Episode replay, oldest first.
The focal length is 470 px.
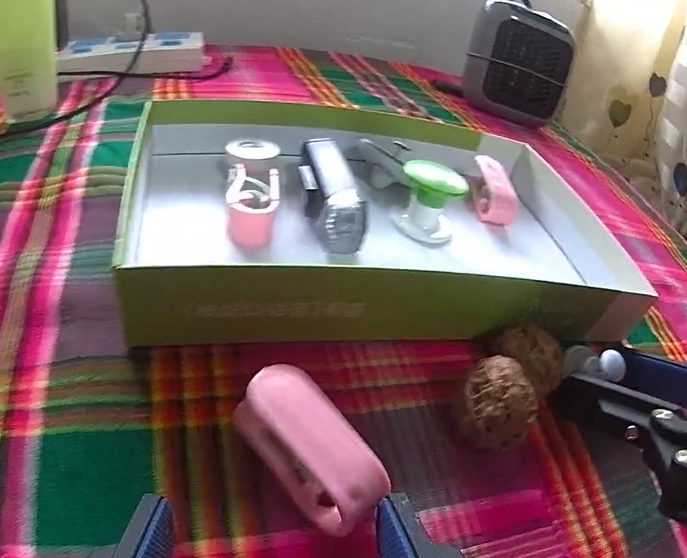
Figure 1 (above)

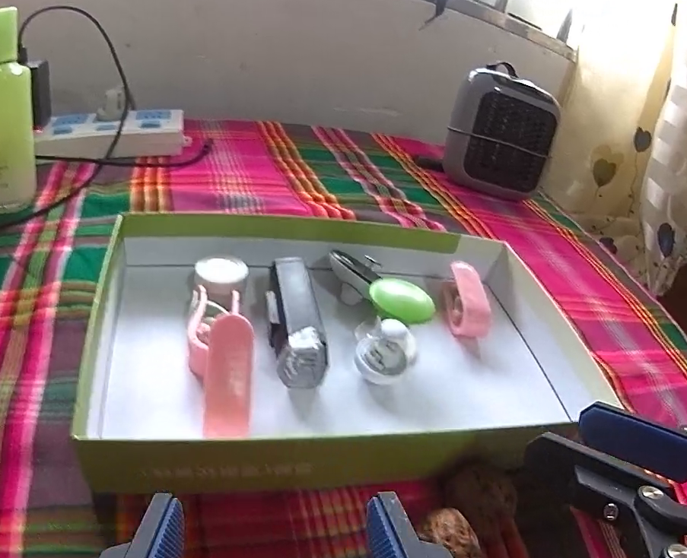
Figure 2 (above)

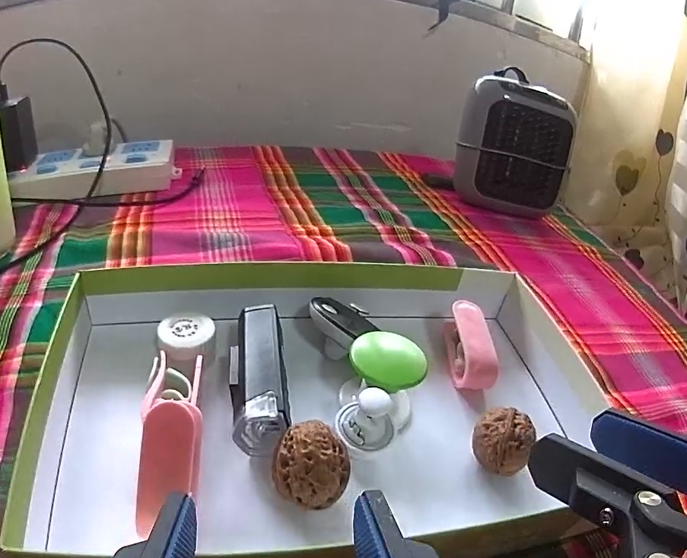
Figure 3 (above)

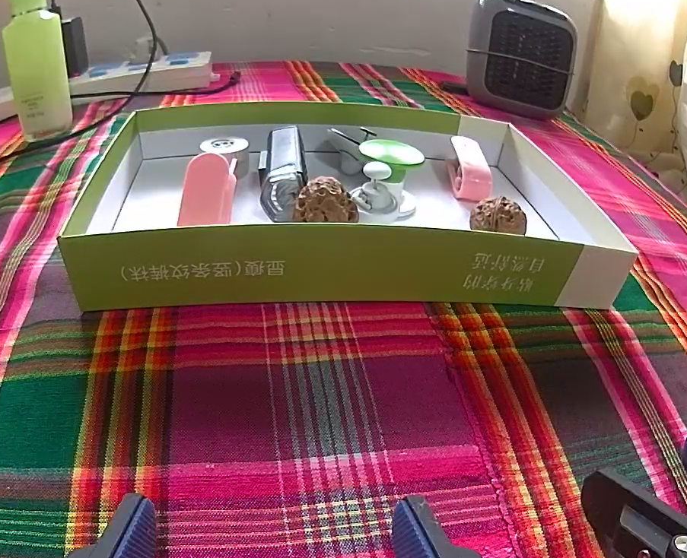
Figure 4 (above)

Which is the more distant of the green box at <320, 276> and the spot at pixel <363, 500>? My answer is the green box at <320, 276>.
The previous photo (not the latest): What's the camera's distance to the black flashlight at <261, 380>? I'd estimate 17.3 cm.
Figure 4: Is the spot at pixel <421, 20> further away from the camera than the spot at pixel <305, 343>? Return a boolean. true
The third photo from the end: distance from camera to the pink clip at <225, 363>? Roughly 16.4 cm.
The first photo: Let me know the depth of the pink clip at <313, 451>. The depth is 11.1 cm.
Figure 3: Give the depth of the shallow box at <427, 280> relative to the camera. The camera is 25.6 cm from the shallow box at <427, 280>.
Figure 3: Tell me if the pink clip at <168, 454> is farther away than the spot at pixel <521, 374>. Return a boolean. false
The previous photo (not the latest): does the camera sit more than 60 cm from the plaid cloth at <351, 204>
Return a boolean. false
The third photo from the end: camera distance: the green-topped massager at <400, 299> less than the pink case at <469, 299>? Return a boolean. true
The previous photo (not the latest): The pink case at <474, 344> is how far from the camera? 22.3 cm, roughly.
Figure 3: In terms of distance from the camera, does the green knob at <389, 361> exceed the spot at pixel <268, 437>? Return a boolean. true
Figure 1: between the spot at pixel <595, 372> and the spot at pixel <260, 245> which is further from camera Looks like the spot at pixel <260, 245>.
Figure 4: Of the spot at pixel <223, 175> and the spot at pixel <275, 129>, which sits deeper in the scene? The spot at pixel <275, 129> is the farther one.
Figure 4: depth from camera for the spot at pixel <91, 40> Roughly 51.7 cm from the viewpoint.
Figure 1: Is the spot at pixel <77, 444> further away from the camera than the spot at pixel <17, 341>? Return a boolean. false
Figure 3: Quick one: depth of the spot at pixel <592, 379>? Estimated at 19.9 cm.
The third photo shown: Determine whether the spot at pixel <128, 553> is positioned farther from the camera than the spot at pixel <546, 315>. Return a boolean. false
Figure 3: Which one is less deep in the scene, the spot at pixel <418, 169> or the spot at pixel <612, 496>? The closer one is the spot at pixel <612, 496>.
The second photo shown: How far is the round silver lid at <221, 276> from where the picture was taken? I'd estimate 22.6 cm.
